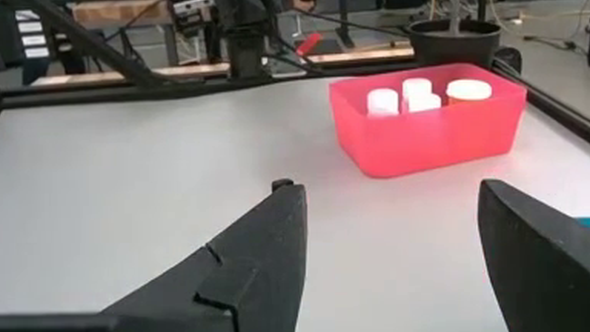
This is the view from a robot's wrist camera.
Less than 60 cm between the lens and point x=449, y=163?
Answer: Yes
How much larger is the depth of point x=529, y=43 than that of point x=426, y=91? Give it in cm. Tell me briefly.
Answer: 339.7 cm more distance.
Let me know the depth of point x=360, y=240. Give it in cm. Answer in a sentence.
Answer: Point x=360, y=240 sits about 39.1 cm away.
